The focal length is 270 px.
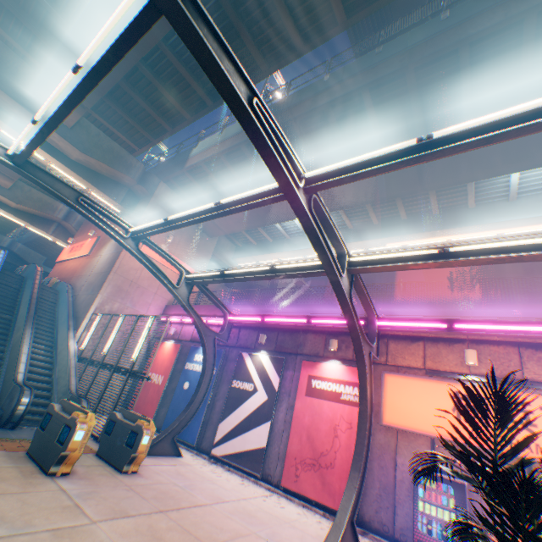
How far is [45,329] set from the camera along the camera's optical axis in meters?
14.7

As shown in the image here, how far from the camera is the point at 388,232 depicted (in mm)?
17719

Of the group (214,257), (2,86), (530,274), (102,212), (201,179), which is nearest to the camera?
(102,212)

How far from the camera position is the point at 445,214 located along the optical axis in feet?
53.1

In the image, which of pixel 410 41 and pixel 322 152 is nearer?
pixel 410 41

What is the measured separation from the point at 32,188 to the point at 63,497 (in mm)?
29066

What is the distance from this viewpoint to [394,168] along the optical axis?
484 cm

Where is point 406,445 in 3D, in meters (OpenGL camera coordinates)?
(4.12, -5.30, -8.22)

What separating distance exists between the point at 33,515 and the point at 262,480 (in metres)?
7.33

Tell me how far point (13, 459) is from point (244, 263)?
2035cm

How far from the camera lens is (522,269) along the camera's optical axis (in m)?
26.9

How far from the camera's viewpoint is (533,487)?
271 centimetres

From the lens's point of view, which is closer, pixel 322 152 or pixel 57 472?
pixel 57 472

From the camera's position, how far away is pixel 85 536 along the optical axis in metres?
4.47

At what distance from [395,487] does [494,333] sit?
526 centimetres

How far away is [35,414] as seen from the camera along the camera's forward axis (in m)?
10.7

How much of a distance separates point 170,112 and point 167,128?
1.03 meters

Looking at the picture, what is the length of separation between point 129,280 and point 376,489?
1632 cm

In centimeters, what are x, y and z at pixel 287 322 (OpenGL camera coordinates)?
(71, -219, -1161)

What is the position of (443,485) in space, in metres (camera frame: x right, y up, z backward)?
(4.28, -5.33, -6.73)

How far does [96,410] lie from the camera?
10.8 metres

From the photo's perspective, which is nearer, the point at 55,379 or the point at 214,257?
the point at 55,379

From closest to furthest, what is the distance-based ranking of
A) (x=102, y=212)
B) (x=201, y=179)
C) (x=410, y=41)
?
(x=102, y=212), (x=410, y=41), (x=201, y=179)
